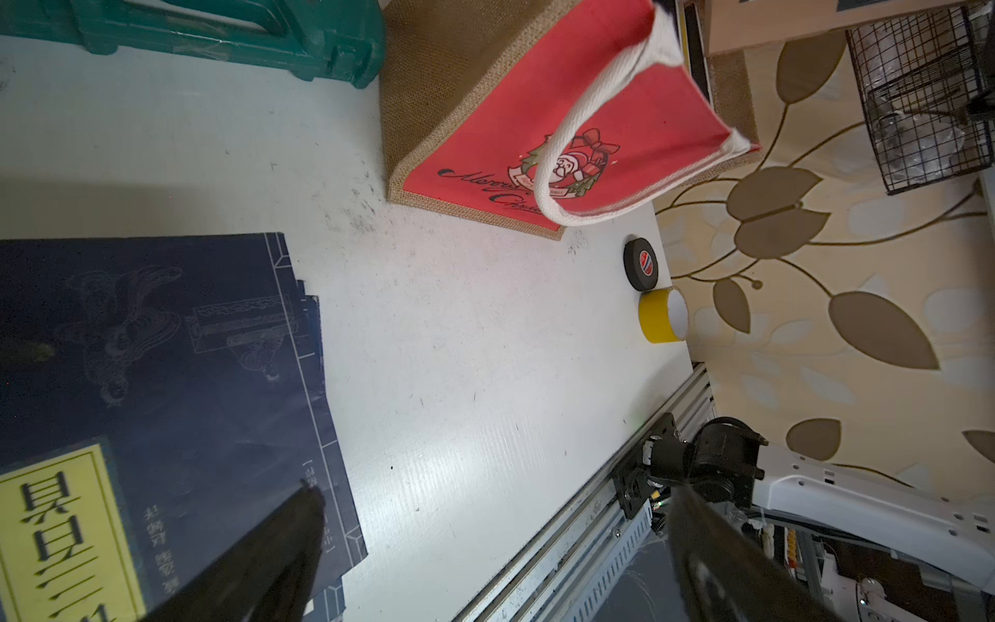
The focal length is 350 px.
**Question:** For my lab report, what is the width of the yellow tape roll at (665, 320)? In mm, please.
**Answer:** About 90 mm

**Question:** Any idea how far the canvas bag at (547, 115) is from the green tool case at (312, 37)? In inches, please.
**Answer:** About 7.2 in

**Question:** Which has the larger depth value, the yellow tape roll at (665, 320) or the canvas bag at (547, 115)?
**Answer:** The yellow tape roll

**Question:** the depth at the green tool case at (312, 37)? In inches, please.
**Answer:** About 10.1 in

